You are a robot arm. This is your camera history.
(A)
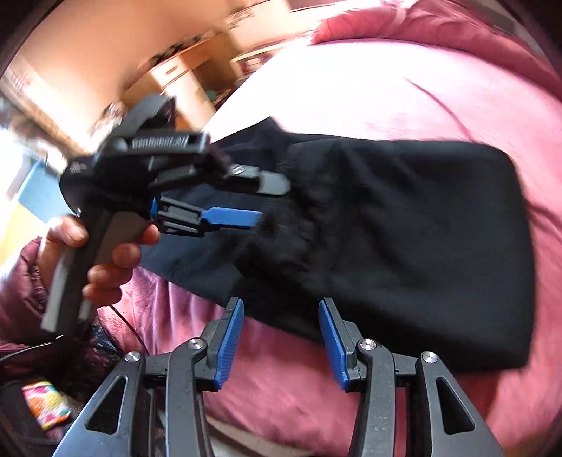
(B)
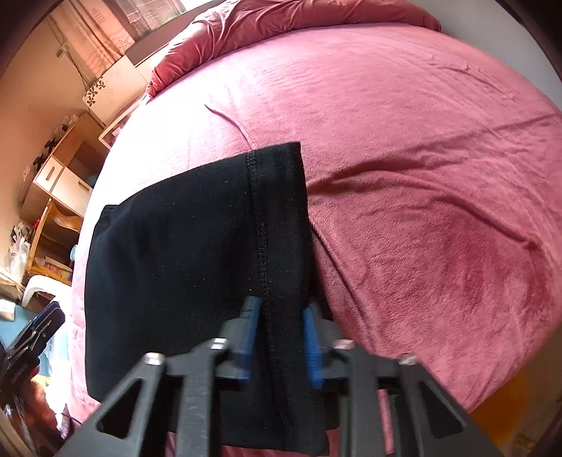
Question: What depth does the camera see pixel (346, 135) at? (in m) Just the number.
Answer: 0.215

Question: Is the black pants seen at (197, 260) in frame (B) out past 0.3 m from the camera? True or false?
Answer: False

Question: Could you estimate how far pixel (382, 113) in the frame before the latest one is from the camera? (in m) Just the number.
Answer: 0.215

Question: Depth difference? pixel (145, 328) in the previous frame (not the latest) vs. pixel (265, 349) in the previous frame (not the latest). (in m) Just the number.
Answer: 0.042

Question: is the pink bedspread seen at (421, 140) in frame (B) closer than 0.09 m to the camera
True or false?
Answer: False

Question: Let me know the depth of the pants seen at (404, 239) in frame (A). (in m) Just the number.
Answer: 0.133

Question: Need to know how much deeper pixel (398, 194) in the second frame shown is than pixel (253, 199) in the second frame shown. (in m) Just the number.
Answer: 0.039

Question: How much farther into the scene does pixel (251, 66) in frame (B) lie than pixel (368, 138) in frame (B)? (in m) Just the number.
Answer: 0.230

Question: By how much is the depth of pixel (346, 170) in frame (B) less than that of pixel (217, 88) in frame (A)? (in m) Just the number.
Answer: 1.539

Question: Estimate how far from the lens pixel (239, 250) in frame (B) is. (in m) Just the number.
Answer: 0.136

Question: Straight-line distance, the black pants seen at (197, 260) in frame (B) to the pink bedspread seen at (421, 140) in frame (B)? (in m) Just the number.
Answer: 0.256

